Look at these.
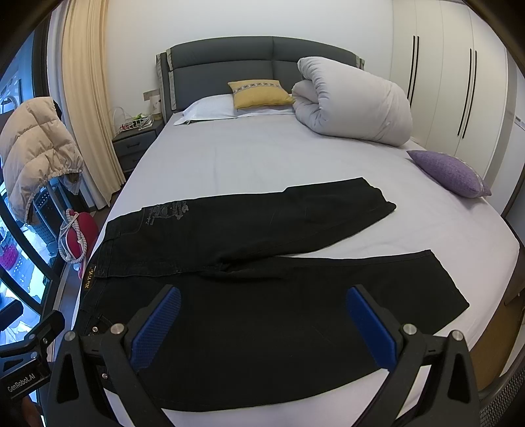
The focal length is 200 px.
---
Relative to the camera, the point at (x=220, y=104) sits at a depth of 46 in.
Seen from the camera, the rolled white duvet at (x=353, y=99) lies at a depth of 29 in.
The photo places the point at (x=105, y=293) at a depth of 11 in.
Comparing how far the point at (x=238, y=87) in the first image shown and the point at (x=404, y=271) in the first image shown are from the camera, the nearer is the point at (x=404, y=271) in the first image shown.
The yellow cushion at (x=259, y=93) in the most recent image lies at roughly 44 in from the camera.
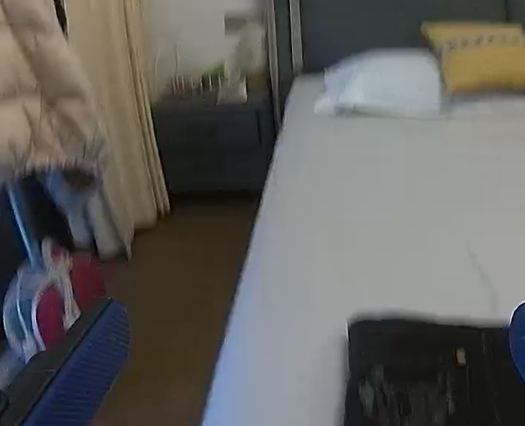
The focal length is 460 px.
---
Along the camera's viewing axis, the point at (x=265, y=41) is 74 in out.
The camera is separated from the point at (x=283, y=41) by 73 in.
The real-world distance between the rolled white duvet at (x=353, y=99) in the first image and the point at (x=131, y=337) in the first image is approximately 41 in.
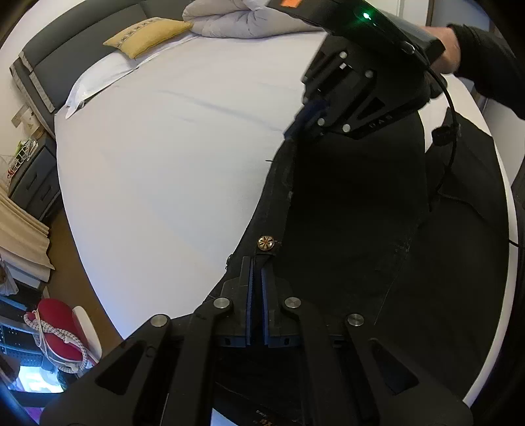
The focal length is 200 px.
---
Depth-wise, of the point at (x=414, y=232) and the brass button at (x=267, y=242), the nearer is the brass button at (x=267, y=242).
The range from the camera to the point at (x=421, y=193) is 9 in.
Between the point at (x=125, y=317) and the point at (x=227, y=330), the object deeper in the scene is the point at (x=125, y=317).
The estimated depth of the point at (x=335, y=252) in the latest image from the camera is 8 in.
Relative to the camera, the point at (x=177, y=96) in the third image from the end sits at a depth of 51 in.
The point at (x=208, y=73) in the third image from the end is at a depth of 49 in.
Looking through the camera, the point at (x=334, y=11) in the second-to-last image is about 67 in away.
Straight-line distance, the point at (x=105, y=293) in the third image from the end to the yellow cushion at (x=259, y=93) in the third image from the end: 53 in.
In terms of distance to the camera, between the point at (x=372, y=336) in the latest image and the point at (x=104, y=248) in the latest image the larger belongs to the point at (x=104, y=248) in the latest image.
